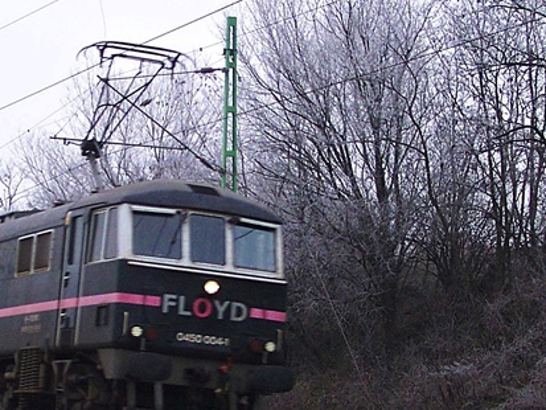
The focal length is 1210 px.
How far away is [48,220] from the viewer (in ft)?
56.3

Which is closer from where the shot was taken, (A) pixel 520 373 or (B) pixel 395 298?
(A) pixel 520 373

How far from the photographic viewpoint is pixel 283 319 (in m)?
16.8

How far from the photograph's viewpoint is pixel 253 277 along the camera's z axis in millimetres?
16470

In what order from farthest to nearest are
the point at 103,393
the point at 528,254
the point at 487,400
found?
1. the point at 528,254
2. the point at 487,400
3. the point at 103,393

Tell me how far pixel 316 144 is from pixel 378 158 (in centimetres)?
145

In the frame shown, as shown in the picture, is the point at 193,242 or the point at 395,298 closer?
the point at 193,242

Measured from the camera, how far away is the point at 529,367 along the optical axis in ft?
71.7

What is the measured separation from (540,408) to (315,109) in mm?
10678

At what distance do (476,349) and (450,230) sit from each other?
364 centimetres

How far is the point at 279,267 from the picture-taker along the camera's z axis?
16940 millimetres

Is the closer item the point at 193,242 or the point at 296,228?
the point at 193,242

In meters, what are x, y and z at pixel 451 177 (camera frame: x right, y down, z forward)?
(3.92, -0.60, 26.72)

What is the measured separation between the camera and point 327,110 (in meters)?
27.5

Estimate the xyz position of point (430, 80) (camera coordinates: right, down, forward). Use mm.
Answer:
(3627, -2883, 27939)

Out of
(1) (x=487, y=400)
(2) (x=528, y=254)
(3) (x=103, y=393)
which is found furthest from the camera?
(2) (x=528, y=254)

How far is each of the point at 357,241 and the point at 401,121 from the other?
290 cm

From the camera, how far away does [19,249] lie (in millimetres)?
17917

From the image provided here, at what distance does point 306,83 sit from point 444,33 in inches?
137

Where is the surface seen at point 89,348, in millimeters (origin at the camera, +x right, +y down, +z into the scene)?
(-2366, 1842, 15680)

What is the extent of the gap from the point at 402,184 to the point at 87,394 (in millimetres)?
12773

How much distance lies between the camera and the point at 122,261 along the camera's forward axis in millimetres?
15375

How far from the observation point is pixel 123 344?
1521 cm
